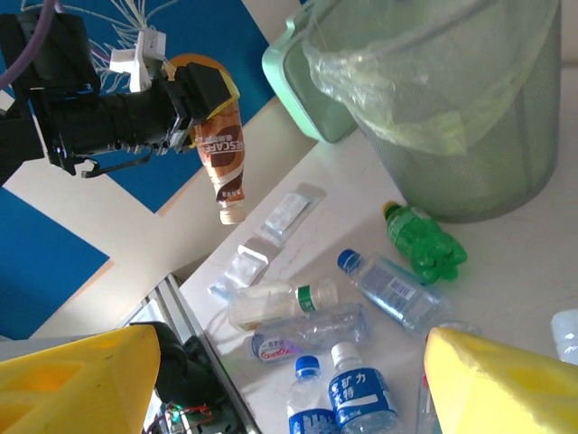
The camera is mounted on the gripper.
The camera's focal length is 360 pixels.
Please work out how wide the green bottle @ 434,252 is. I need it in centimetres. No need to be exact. approx. 6 centimetres
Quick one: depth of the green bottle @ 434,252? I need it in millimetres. approx. 409 millimetres
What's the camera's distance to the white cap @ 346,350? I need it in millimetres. approx. 412 millimetres
